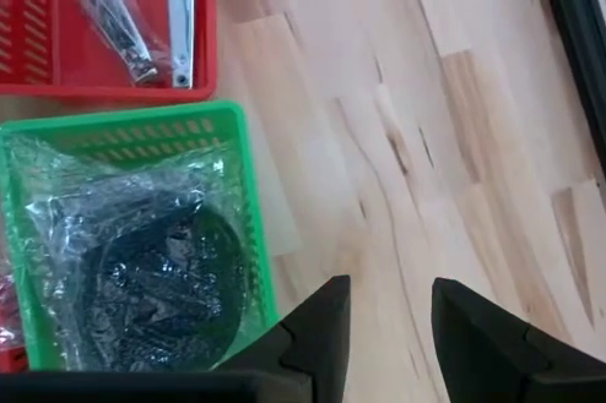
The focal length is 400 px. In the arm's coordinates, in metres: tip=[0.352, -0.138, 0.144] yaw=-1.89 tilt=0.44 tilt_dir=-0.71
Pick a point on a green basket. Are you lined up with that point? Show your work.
Green basket: at (130, 139)
Going straight down, the gripper lands at: (329, 260)
Gap right in the picture ≈ -0.107 m
Gap up in the picture ≈ 0.065 m
Picture right, in the arm's axes = (cos(yaw), sin(yaw)) = (cos(-1.89), sin(-1.89)) = (-0.314, -0.949)
Picture up, in the arm's axes = (-sin(yaw), cos(yaw)) = (0.949, -0.314)
Move = gap right × picture right + gap up × picture up = -0.107 × (-0.314, -0.949) + 0.065 × (0.949, -0.314) = (0.095, 0.081) m
Target = tip + move = (0.352, -0.138) + (0.095, 0.081) = (0.447, -0.057) m
Length of the move = √(0.095² + 0.081²) = 0.125 m
Lined up (within 0.02 m)? 0.125 ≥ 0.02, so no
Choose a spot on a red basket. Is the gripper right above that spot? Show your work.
Red basket: at (36, 53)
Going straight down, the gripper lands at: (329, 260)
Gap right in the picture ≈ -0.166 m
Gap up in the picture ≈ 0.118 m
Picture right, in the arm's axes = (cos(yaw), sin(yaw)) = (cos(-1.89), sin(-1.89)) = (-0.314, -0.949)
Picture up, in the arm's axes = (-sin(yaw), cos(yaw)) = (0.949, -0.314)
Move = gap right × picture right + gap up × picture up = -0.166 × (-0.314, -0.949) + 0.118 × (0.949, -0.314) = (0.164, 0.120) m
Target = tip + move = (0.352, -0.138) + (0.164, 0.120) = (0.516, -0.018) m
Length of the move = √(0.164² + 0.120²) = 0.203 m
Lined up (within 0.02 m)? 0.203 ≥ 0.02, so no
